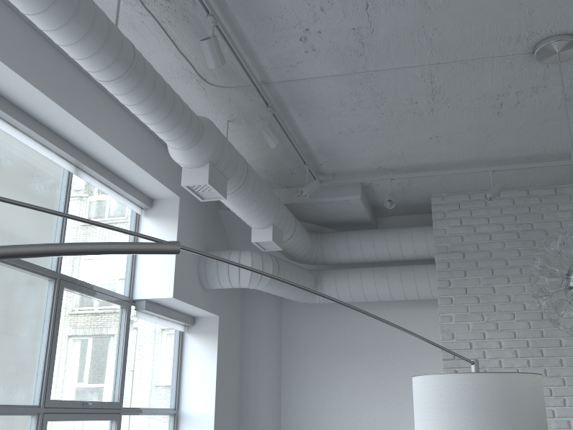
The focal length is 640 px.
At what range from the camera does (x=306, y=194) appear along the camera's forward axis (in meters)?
4.81

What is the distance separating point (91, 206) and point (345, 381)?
108 feet

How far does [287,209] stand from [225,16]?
219 centimetres

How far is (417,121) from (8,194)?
1985 centimetres

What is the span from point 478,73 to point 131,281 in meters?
2.86

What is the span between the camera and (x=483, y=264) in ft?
17.6

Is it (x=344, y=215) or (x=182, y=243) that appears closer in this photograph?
(x=182, y=243)

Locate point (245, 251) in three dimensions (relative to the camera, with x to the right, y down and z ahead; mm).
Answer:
(-334, 297, 5208)

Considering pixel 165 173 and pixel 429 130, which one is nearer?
pixel 429 130

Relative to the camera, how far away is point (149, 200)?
493 centimetres

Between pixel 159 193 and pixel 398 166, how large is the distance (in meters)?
1.87

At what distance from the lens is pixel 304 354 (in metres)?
6.16

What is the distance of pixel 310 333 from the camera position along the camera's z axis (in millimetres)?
6206

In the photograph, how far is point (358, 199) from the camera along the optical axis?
17.7 feet

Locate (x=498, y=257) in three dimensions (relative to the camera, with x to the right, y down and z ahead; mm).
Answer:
(1804, 362, 5365)

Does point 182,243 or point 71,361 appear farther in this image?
point 71,361

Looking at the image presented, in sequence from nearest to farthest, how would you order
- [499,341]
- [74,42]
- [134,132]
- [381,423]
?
[74,42], [134,132], [499,341], [381,423]

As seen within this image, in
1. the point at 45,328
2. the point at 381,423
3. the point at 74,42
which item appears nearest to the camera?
the point at 74,42

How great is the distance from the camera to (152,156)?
4.52 meters

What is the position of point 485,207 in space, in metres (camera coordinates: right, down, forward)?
(1.75, -0.07, 5.53)

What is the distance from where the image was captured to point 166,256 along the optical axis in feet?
15.8

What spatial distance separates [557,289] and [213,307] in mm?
3063

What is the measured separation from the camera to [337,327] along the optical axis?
6.15 metres
